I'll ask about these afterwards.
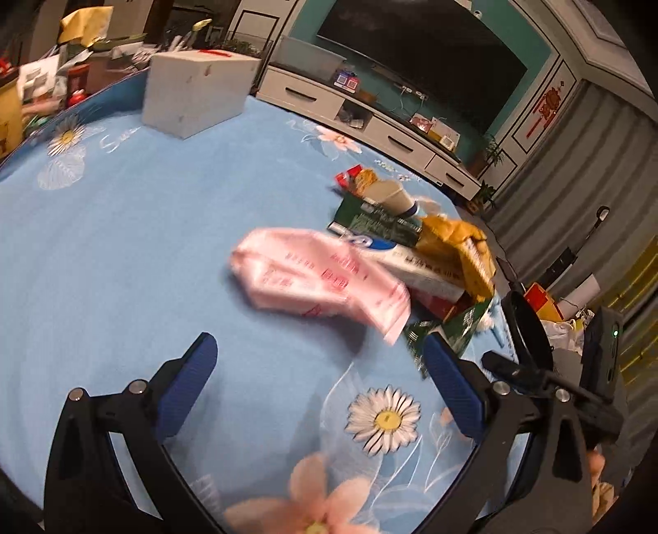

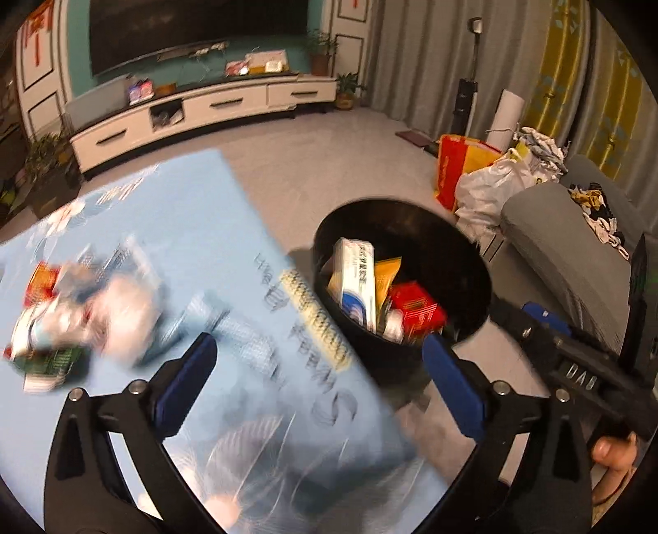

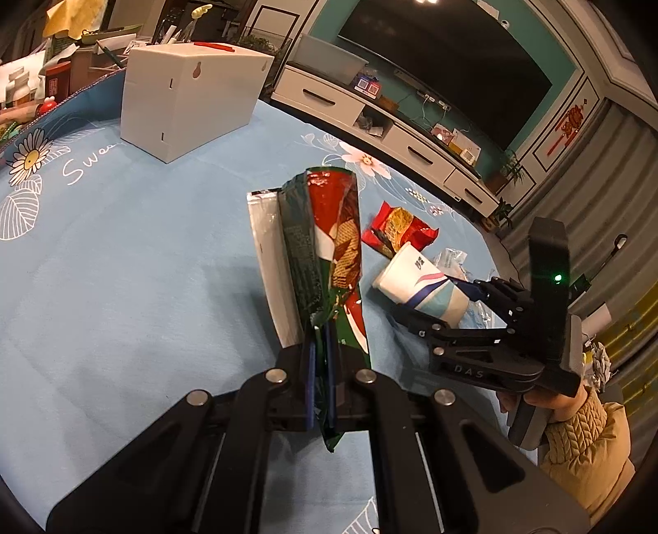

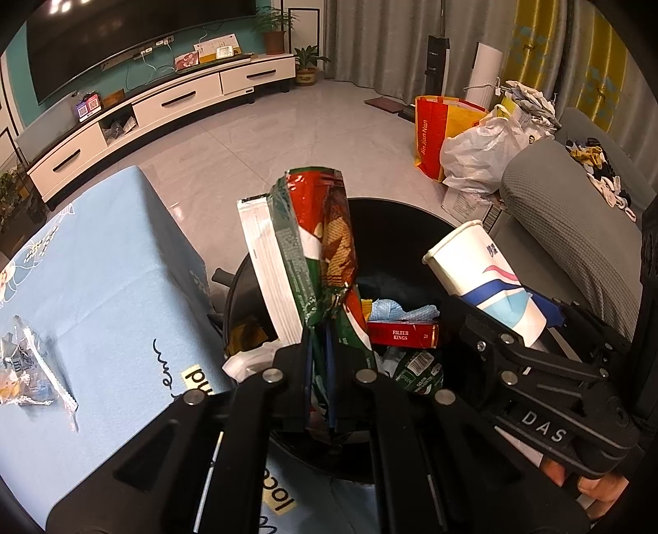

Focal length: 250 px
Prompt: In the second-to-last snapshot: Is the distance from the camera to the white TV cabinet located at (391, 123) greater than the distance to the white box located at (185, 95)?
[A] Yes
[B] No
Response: A

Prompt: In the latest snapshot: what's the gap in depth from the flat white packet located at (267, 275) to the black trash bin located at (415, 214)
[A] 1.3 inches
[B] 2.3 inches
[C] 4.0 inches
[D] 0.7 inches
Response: C

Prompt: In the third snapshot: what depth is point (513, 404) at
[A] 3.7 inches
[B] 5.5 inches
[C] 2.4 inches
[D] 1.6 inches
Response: B

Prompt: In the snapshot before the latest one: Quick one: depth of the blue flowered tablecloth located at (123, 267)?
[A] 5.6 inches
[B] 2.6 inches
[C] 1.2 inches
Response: A

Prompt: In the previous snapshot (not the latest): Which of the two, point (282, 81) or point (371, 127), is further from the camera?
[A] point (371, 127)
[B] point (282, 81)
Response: A

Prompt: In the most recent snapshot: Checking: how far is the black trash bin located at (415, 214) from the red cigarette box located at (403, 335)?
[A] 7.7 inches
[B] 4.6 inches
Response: B

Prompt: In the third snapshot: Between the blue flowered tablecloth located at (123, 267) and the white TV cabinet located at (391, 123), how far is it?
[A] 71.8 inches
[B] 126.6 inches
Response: A

